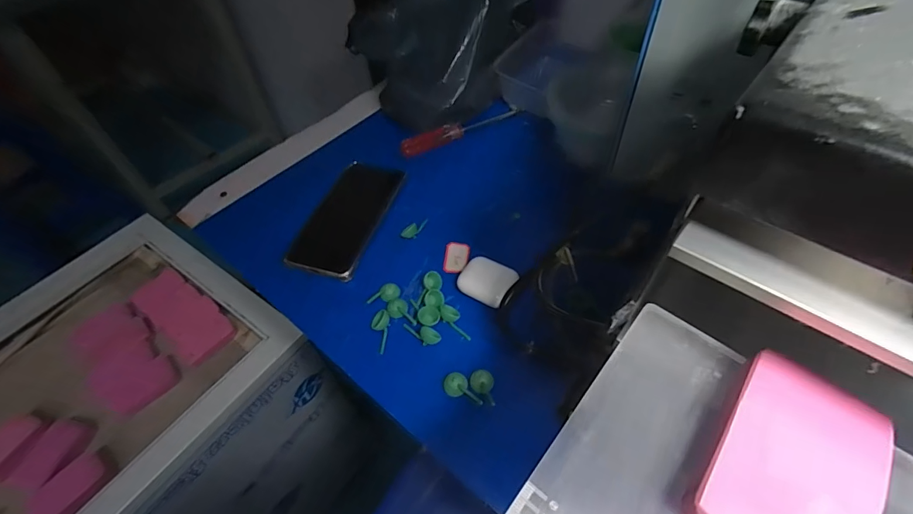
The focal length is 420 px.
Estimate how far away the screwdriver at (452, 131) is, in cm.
55.6
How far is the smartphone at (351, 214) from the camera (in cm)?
46.7
